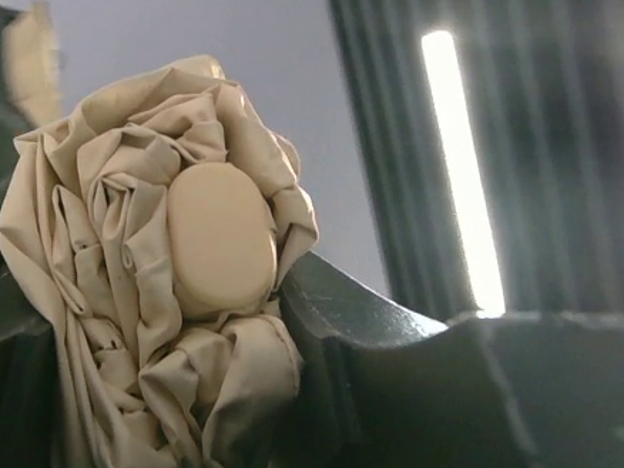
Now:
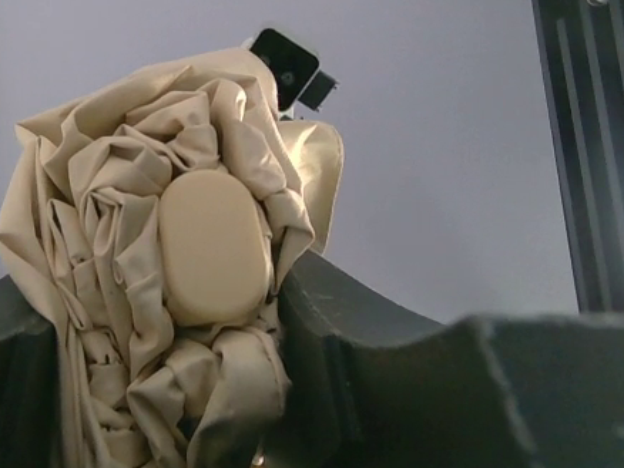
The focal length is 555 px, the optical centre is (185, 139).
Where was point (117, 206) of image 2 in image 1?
moved
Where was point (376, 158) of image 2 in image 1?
hidden
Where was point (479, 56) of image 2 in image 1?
[280, 24]
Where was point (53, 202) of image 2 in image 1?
moved
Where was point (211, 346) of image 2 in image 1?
moved
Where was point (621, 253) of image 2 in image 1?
[397, 169]
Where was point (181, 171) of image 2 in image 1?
moved
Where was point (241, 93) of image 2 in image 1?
moved
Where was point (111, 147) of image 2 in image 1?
moved
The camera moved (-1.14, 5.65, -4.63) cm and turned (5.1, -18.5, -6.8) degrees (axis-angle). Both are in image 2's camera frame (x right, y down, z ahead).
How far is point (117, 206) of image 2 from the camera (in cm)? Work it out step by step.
Same point in image 1: it moved, so can't triangulate
Depth ≈ 8.8 cm
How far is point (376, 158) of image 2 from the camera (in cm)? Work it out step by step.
Same point in image 1: hidden, so can't triangulate
Depth ≈ 85.5 cm
